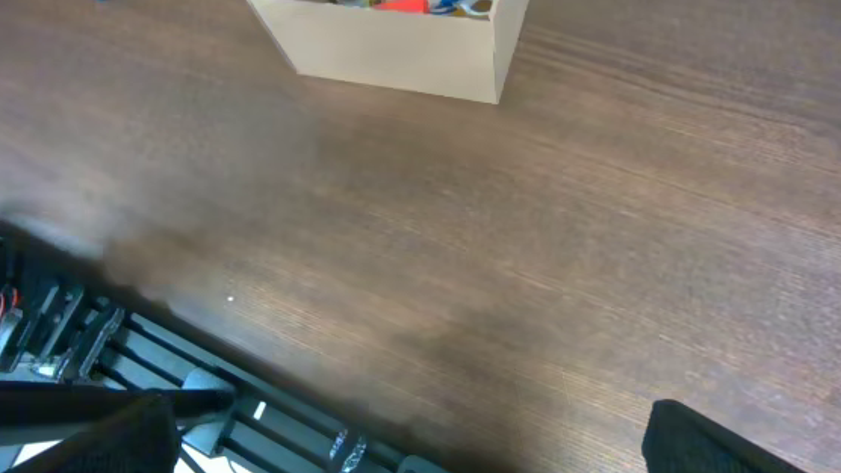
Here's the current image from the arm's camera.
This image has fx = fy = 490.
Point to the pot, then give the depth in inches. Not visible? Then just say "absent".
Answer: absent
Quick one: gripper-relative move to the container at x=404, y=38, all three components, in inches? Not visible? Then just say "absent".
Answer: 0.3in to the left / 2.2in up / 12.0in forward
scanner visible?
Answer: No
